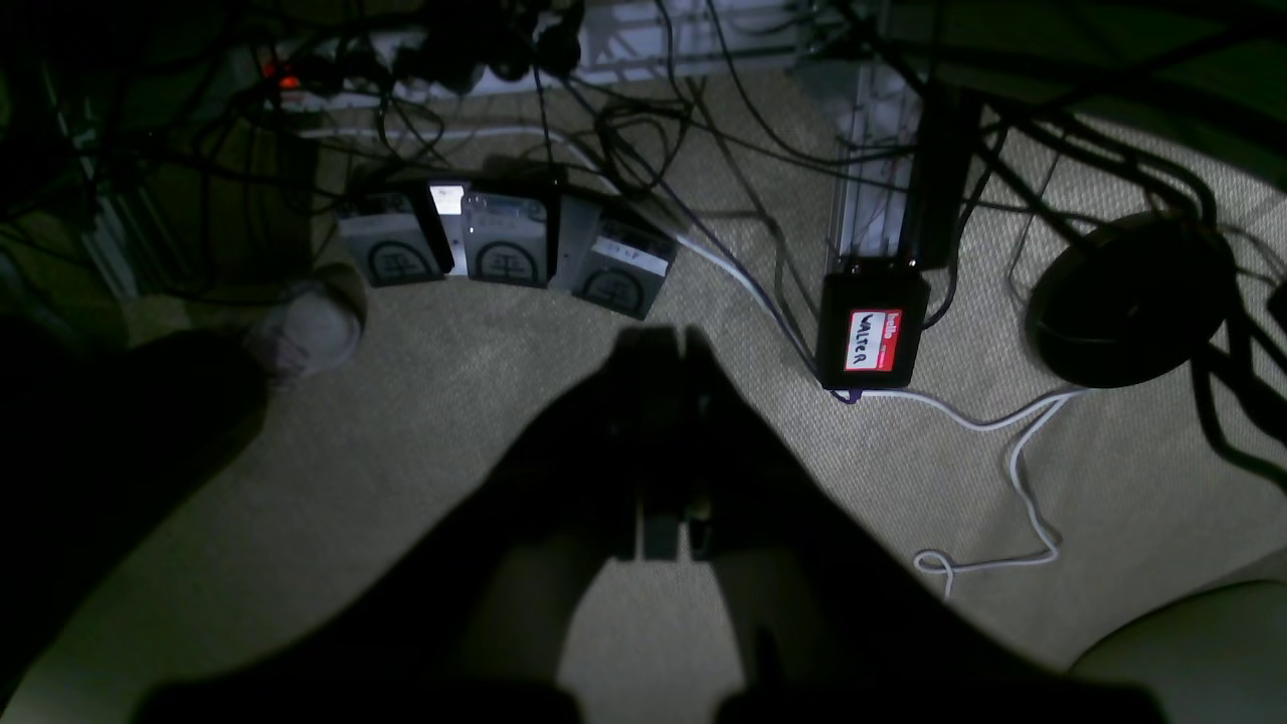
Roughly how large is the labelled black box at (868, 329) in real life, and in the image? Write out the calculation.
Physical size ≈ 10.5 cm
Edge pixels: (818, 329), (921, 329)
Size in pixels = 921 - 818 = 103 px
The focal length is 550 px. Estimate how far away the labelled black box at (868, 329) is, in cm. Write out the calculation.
Depth = focal length * physical size / size in pixels = 550 * 10.5 / 103 = 56.1 cm
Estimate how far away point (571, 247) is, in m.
0.595
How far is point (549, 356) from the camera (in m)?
0.688
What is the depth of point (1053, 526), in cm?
83.8
